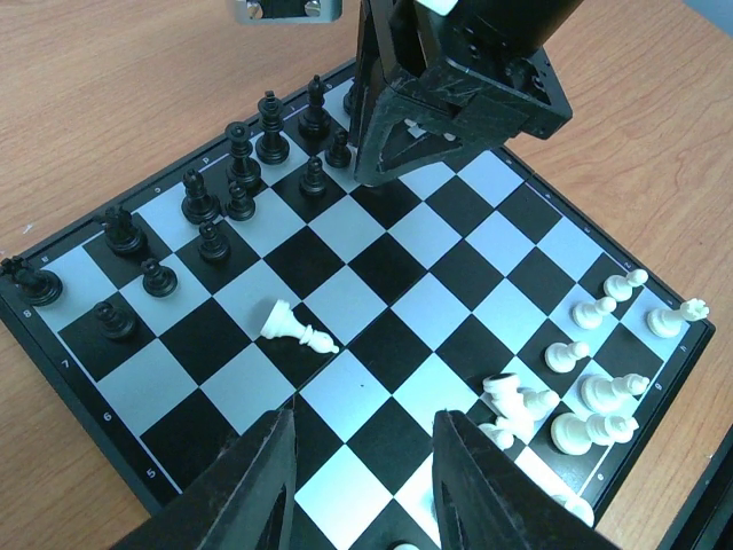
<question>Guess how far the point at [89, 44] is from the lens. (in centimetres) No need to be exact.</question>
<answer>29 centimetres</answer>
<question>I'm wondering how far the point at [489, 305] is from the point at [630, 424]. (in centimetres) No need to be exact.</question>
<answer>9 centimetres</answer>
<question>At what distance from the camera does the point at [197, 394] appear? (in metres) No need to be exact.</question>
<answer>0.20 metres</answer>
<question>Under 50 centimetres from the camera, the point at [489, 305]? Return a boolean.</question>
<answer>true</answer>
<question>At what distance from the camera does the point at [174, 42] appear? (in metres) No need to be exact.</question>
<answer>0.30 metres</answer>
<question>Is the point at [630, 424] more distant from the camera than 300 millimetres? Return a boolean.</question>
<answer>false</answer>
